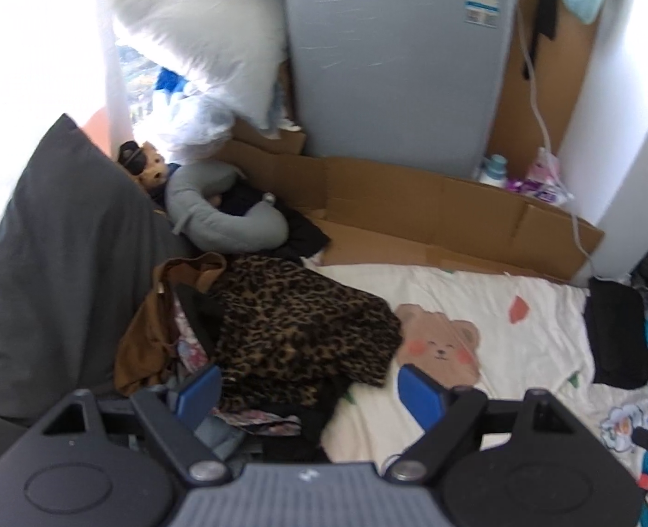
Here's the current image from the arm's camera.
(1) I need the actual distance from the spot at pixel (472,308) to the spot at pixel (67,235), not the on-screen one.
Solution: 0.800 m
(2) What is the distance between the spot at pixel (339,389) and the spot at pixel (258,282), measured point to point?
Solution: 0.246 m
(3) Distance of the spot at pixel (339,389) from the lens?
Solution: 0.579 m
